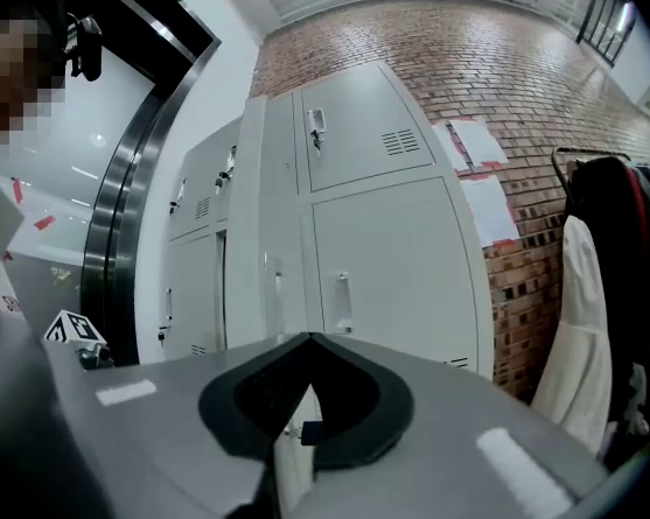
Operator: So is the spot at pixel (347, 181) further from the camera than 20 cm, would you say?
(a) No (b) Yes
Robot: (b) Yes
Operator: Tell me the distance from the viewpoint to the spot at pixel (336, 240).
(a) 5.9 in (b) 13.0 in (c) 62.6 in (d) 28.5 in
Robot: (b) 13.0 in
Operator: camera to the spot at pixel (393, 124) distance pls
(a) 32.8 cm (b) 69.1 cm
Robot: (a) 32.8 cm
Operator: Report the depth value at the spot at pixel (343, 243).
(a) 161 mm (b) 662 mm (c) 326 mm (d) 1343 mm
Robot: (c) 326 mm
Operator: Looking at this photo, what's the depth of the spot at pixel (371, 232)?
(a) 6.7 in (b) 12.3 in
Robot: (b) 12.3 in
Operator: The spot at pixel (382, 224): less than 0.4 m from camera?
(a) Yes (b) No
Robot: (a) Yes
